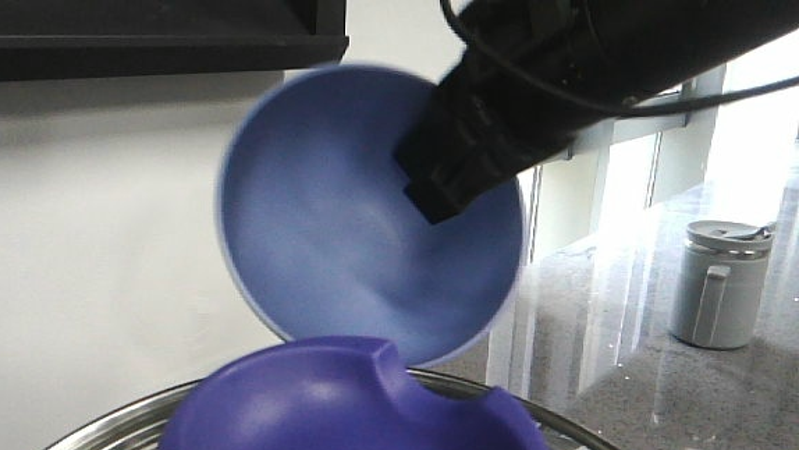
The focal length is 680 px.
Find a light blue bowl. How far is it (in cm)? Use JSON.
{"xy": [338, 236], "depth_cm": 35.6}
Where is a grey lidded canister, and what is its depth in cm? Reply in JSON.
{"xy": [718, 282], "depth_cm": 70.5}
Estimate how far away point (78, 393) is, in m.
0.514
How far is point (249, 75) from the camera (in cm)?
55.1
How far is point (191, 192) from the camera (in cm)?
53.8
